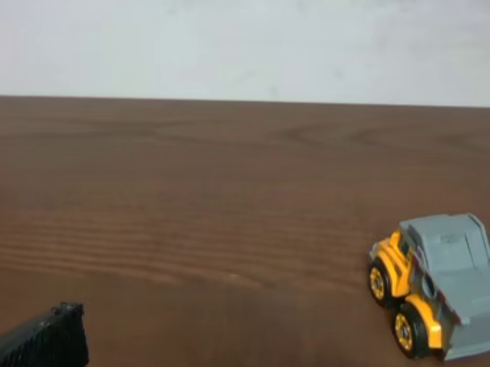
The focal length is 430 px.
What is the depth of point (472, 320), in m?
0.23
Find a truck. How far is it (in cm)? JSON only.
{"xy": [447, 288], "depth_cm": 24.2}
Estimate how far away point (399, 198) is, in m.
0.42
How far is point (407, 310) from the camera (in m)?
0.27
